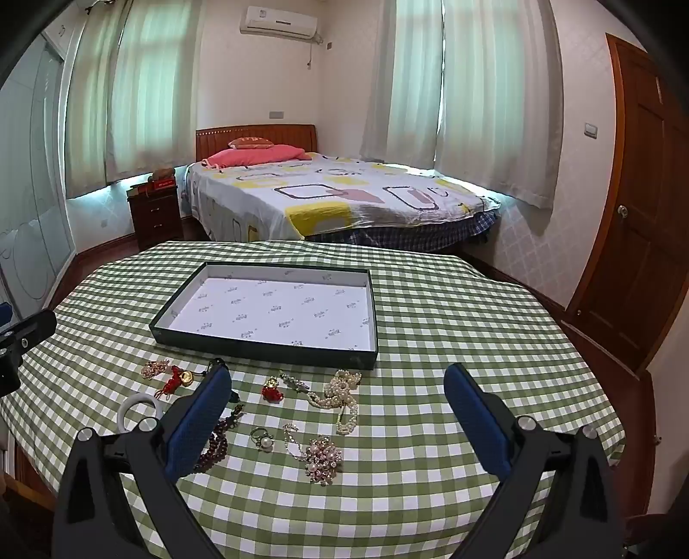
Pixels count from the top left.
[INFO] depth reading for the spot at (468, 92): 118.2 centimetres
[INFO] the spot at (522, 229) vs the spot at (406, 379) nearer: the spot at (406, 379)
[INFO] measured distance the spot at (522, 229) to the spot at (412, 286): 139.2 centimetres
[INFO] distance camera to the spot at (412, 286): 51.3 centimetres
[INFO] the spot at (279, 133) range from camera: 242.6 centimetres
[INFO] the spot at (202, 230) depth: 212.6 centimetres
